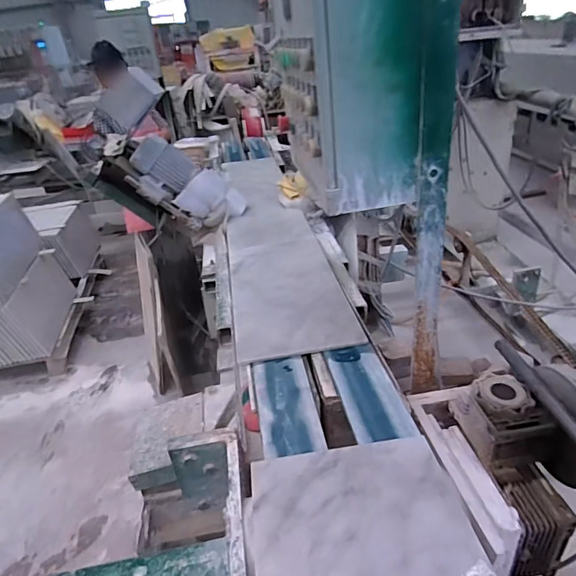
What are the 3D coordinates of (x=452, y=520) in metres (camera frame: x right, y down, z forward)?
(0.231, 0.327, 0.616)

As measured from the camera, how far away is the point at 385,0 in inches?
23.00

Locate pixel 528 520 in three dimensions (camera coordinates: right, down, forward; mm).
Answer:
(389, 377, 710)

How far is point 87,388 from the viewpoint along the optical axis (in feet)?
6.757

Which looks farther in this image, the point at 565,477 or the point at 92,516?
the point at 92,516

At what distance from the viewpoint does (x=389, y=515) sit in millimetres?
637

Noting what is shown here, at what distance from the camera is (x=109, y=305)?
103.29 inches

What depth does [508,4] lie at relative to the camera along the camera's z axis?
209.3 cm

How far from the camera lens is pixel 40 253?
2.170m

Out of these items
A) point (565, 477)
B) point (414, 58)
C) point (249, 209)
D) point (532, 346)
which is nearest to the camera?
point (414, 58)

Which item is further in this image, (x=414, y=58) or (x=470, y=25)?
(x=470, y=25)

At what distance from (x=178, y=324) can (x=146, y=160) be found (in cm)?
76.2

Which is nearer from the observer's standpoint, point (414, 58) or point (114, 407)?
point (414, 58)

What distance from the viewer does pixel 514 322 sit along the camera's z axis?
2.145 m

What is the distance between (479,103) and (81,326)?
101.00 inches

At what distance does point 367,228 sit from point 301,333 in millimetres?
335

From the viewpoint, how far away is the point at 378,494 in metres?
0.666

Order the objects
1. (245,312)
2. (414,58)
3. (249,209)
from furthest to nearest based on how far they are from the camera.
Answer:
1. (249,209)
2. (245,312)
3. (414,58)

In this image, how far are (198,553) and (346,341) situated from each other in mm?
519

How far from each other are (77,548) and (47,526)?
0.163 m

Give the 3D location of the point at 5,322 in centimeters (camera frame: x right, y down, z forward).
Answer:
(-120.4, 14.6, 187.2)

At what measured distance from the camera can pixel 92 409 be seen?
1.958 m

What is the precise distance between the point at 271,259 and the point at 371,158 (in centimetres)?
73.9
